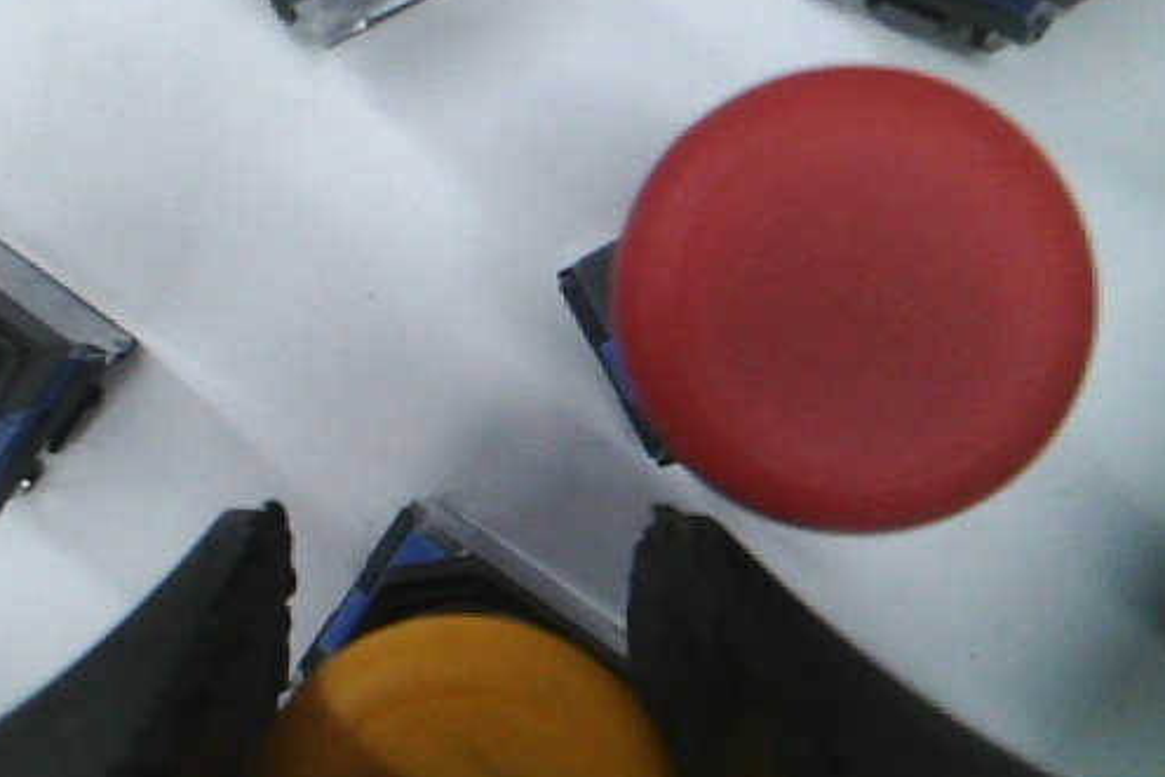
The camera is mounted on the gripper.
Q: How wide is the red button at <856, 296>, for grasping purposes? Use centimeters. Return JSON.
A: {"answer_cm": 3.9}
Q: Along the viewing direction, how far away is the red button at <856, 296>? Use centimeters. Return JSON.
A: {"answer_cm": 9.2}
